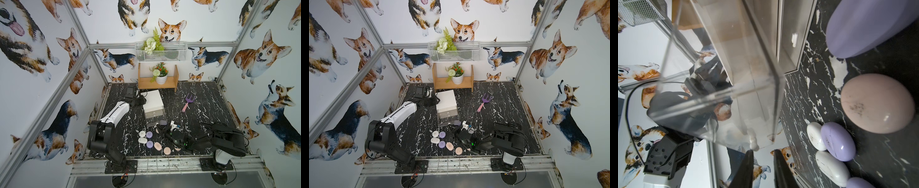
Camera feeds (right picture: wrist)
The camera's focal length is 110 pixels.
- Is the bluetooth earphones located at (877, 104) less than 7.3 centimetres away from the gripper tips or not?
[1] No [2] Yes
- 1
